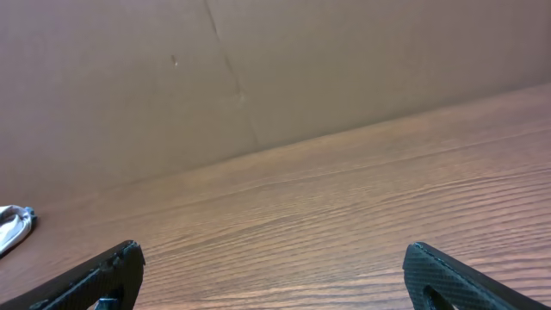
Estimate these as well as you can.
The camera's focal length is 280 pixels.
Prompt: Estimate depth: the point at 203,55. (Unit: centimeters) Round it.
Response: 56cm

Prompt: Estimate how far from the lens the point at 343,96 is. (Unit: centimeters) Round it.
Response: 60cm

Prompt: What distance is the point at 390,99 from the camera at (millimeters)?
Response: 596mm

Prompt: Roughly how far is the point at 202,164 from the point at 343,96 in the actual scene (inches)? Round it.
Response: 14in

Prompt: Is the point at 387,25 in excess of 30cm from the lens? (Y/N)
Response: Y

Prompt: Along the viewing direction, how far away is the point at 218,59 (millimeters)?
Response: 561mm

